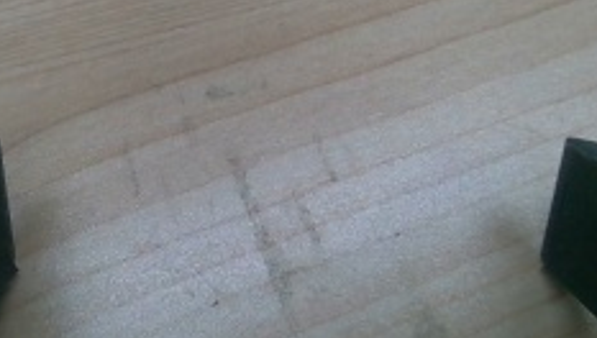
Query: Which is closest to the camera between the spot at pixel (541,134) and the spot at pixel (8,241)?
Result: the spot at pixel (8,241)
Query: Is the spot at pixel (477,316) out past 6.5 cm from the camera? (Y/N)
Result: Y
Query: Report the depth value at the spot at pixel (221,126). Round it.
Result: 11 cm
Query: How far into the scene is the spot at pixel (490,234), counting from the camera? Round it.
Result: 11 cm
Query: what depth is the spot at pixel (119,218) at
Round it.
Result: 10 cm
Query: What distance is the spot at pixel (495,134) from the camera at? Round it.
Result: 12 cm
